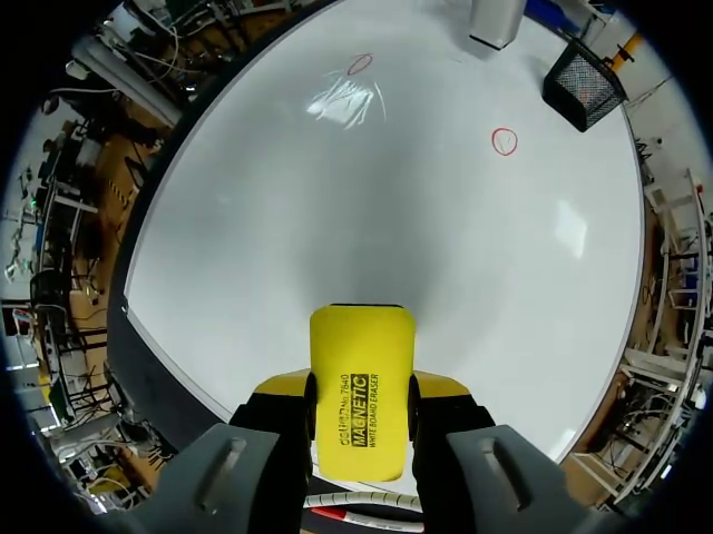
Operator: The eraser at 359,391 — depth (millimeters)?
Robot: About 90 millimeters
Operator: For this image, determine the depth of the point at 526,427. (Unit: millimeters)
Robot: About 144 millimeters
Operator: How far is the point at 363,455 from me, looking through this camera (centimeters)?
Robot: About 8.5 centimeters
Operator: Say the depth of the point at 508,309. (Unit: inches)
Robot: About 6.0 inches
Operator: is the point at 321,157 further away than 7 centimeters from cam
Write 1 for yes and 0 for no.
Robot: 1
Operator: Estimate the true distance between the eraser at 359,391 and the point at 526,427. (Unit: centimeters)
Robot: About 19.3 centimeters
